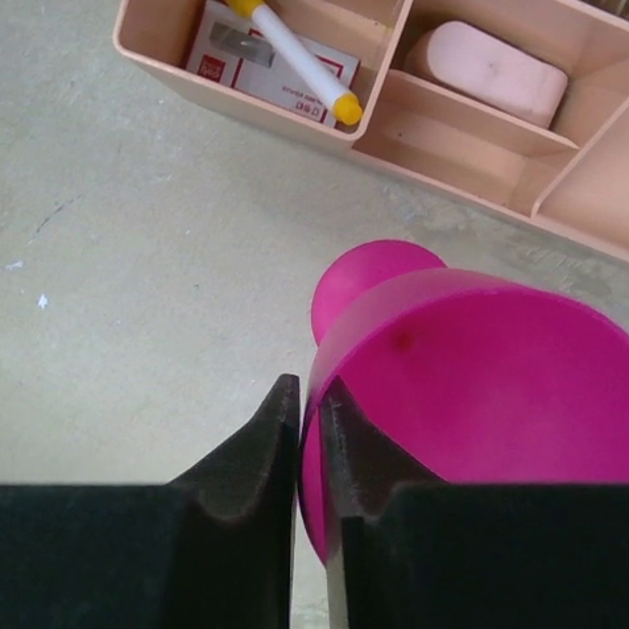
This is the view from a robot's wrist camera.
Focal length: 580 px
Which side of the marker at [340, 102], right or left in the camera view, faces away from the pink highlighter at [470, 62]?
Left.
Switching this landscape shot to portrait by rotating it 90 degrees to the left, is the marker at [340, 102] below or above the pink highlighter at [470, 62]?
Below.
